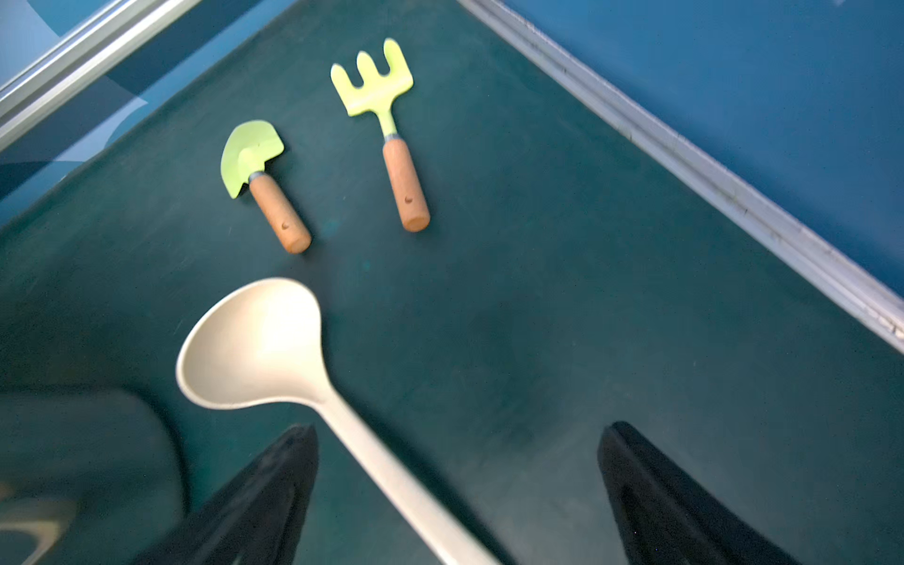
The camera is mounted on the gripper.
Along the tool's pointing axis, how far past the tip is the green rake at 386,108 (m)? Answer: Roughly 0.286 metres
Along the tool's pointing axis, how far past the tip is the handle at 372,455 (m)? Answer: Roughly 0.074 metres
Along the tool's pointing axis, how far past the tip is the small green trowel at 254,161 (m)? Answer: Roughly 0.273 metres
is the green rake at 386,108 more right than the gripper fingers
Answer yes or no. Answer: No
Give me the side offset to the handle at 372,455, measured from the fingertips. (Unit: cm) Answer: Left: 5.4 centimetres
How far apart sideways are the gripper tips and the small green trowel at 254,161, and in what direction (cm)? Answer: Left: 20.6 centimetres
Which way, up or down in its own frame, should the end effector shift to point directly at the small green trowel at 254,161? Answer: Up
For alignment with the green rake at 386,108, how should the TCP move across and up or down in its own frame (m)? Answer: Left: 0.067 metres, up: 0.080 metres
